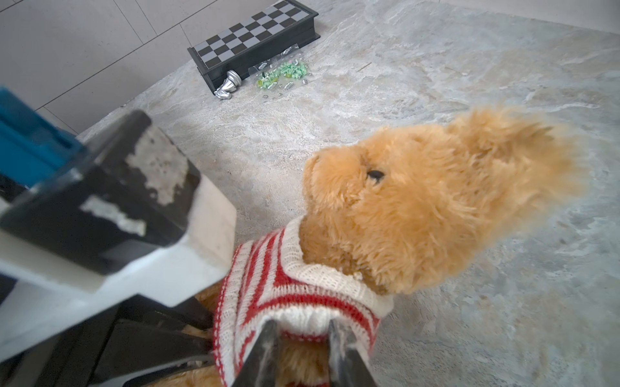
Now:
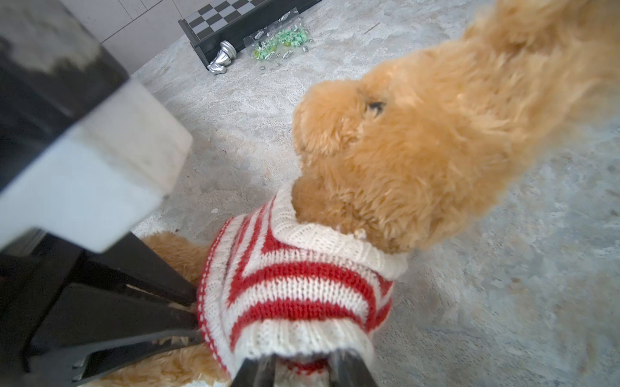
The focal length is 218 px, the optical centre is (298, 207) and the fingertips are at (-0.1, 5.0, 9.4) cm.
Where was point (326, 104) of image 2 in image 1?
[335, 171]
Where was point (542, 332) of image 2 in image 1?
[504, 343]
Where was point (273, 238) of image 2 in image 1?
[284, 274]
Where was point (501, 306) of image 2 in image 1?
[471, 319]
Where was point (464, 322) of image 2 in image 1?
[440, 333]
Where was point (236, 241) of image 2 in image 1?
[246, 271]
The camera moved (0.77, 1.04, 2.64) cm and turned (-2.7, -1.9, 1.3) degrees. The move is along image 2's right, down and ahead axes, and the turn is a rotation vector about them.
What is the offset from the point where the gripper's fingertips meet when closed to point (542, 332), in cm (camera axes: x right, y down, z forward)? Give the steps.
Match in image 1: (504, 343)
Lens distortion: small
Without the rotation = (504, 343) rotated by (2.7, 1.9, -1.3) degrees = (515, 328)
Disparity in x = 515 − 542 = -27 px
Pixels from centre = 515 − 298 = 217 px
Depth = (focal length × move right − pixels from centre × move ahead) / disparity = (218 × 0.77 − 217 × 2.64) / (-27) = (167.86 − 572.88) / (-27) = -405.02 / (-27) = 15.0 cm
Right of the camera ≈ 16.9 cm
Down from the camera ≈ 8.0 cm
Offset = (right, down, depth) − fingertips = (16.9, 8.0, 15.0) − (-0.1, 5.0, 9.4) = (17.0, 3.0, 5.6) cm
Would closing now pinch that exact spot? no
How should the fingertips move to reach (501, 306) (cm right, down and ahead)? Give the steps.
Match in image 1: (471, 319)
Lens distortion: small
Without the rotation = (471, 319) rotated by (2.7, 1.9, -1.3) degrees = (481, 305)
Disparity in x = 481 − 501 = -20 px
Pixels from centre = 481 − 298 = 183 px
Depth = (focal length × move right − pixels from centre × move ahead) / disparity = (218 × 0.77 − 183 × 2.64) / (-20) = (167.86 − 483.12) / (-20) = -315.26 / (-20) = 15.8 cm
Right of the camera ≈ 14.8 cm
Down from the camera ≈ 6.7 cm
Offset = (right, down, depth) − fingertips = (14.8, 6.7, 15.8) − (-0.1, 5.0, 9.4) = (14.9, 1.7, 6.4) cm
Would closing now pinch that exact spot? no
